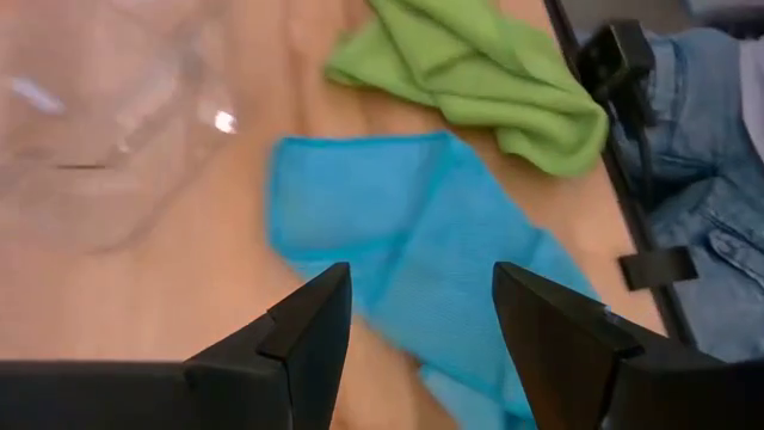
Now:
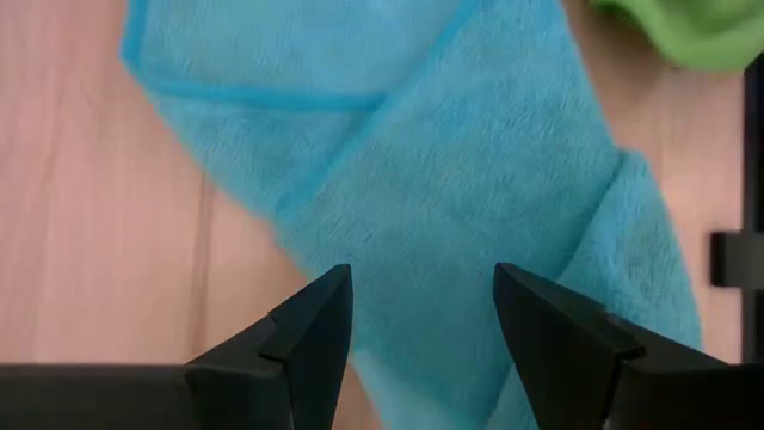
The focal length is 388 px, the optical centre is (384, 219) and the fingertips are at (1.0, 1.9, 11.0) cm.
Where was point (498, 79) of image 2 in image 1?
[463, 211]
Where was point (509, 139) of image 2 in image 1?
[477, 241]
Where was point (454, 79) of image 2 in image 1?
[442, 214]
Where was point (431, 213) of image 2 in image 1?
[447, 289]
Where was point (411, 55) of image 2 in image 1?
[414, 206]
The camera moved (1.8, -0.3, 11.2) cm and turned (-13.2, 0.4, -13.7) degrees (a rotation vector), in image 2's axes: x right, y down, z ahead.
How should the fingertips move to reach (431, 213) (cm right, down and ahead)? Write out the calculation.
Match in image 1: (447, 289)
Lens distortion: small
Without the rotation = (447, 289) rotated by (13.2, -0.4, 13.7) degrees = (436, 212)
Disparity in x = 436 - 431 = 5 px, too small to triangulate
Estimated depth ≈ 14.3 cm
Right of the camera = (x - centre x) × depth / focal length = (431 - 384) × 14.3 / 388 = 1.7 cm
Down from the camera = (y - centre y) × depth / focal length = (213 - 219) × 14.3 / 388 = -0.2 cm
Offset = (right, down, depth) - fingertips = (1.7, -0.2, 14.3) - (1.0, 1.9, 11.0) = (0.7, -2.1, 3.3) cm
Between the fingers? no
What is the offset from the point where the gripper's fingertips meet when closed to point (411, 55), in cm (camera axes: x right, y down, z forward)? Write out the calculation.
Match in image 1: (414, 206)
Lens distortion: small
Without the rotation = (414, 206) rotated by (13.2, -0.4, 13.7) degrees = (425, 123)
Disparity in y = 123 - 55 = 68 px
Pixels from centre = 123 - 219 = -96 px
Depth = (focal length × move down - pixels from centre × move ahead) / disparity = (388 × (-0.3) - (-96) × 11.2) / 68 = (-116.4 - (-1075.2)) / 68 = 958.8 / 68 = 14.1 cm
Right of the camera = (x - centre x) × depth / focal length = (411 - 384) × 14.1 / 388 = 1.0 cm
Down from the camera = (y - centre y) × depth / focal length = (55 - 219) × 14.1 / 388 = -6.0 cm
Offset = (right, down, depth) - fingertips = (1.0, -6.0, 14.1) - (1.0, 1.9, 11.0) = (0.0, -7.9, 3.1) cm
Between the fingers? no
